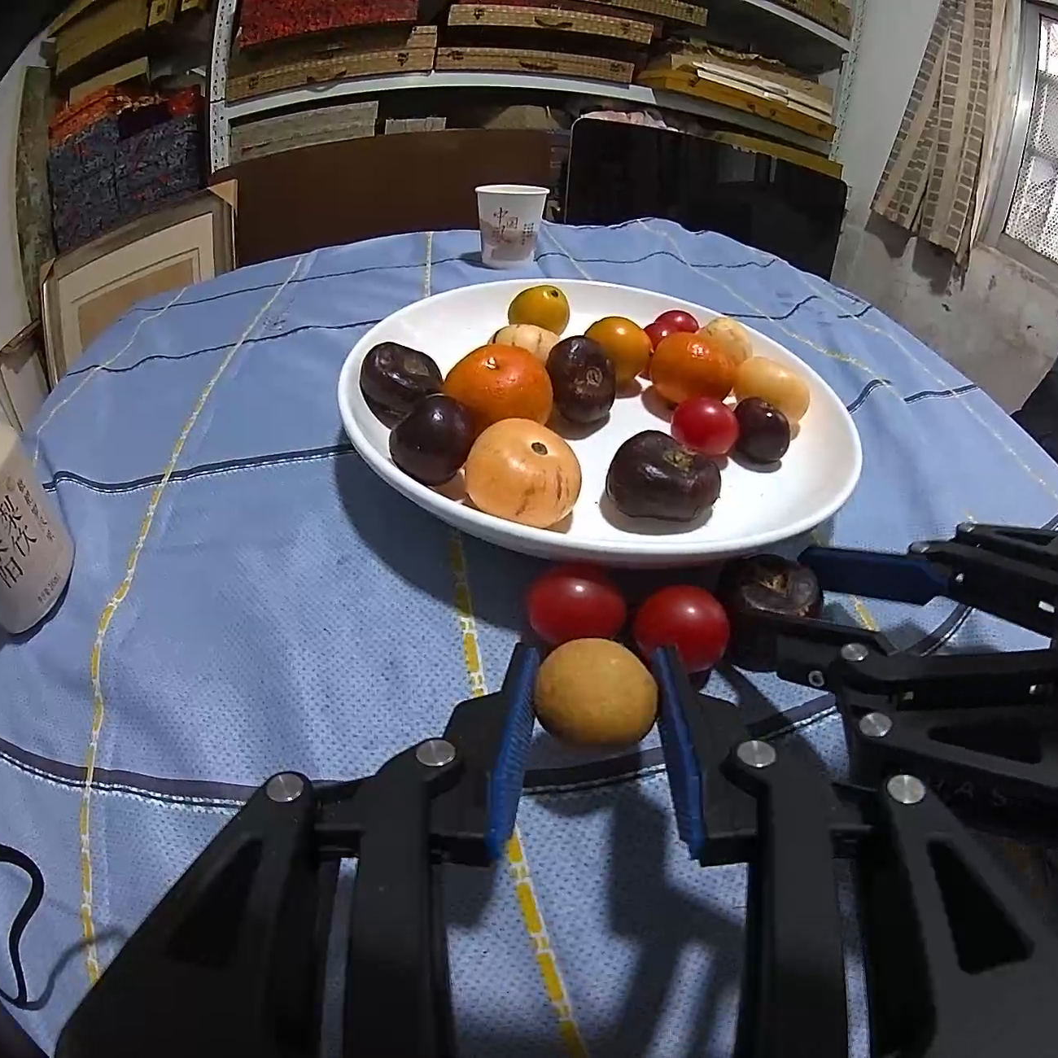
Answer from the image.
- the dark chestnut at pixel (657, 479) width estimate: 4.0 cm
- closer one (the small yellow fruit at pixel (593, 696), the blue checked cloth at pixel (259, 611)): the small yellow fruit
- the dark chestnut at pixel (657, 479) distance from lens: 18.3 cm
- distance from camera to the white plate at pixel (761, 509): 21.2 cm
